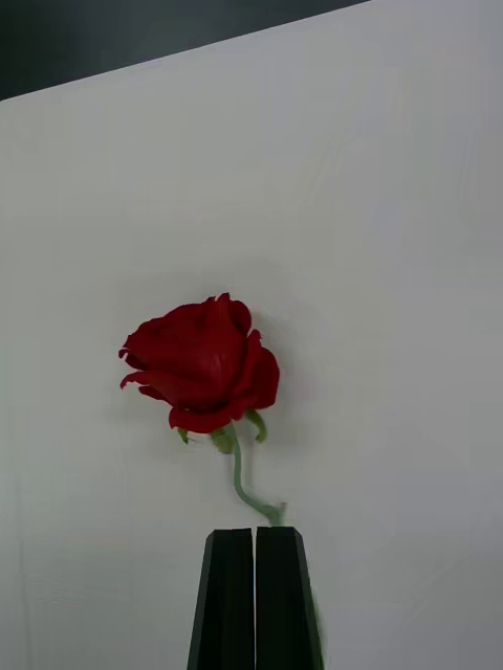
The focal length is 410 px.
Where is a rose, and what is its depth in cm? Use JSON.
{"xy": [205, 361], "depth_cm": 21.8}
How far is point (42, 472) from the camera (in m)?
0.298
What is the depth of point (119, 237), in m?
0.298
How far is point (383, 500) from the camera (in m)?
0.252
